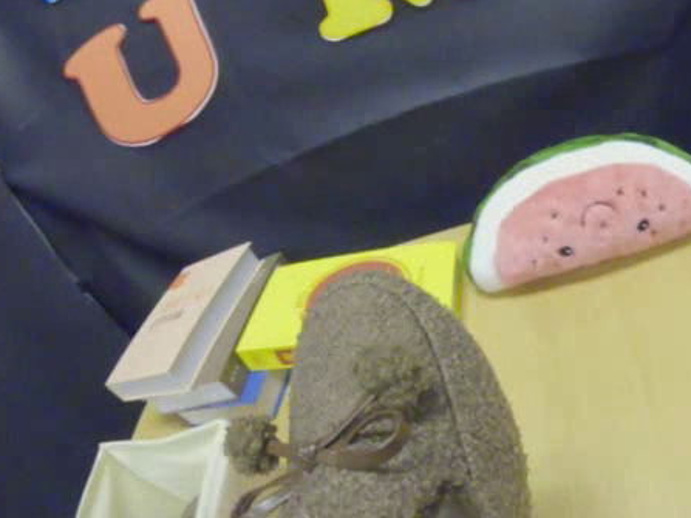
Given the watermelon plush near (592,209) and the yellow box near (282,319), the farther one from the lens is the yellow box.
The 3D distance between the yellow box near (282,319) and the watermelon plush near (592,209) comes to 38 centimeters.
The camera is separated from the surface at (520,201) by 50 centimeters.
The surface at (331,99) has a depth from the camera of 78 centimeters.
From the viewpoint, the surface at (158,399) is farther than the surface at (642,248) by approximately 14 centimeters.
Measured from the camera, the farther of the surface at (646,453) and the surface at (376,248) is the surface at (376,248).
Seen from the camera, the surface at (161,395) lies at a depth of 59 centimeters.
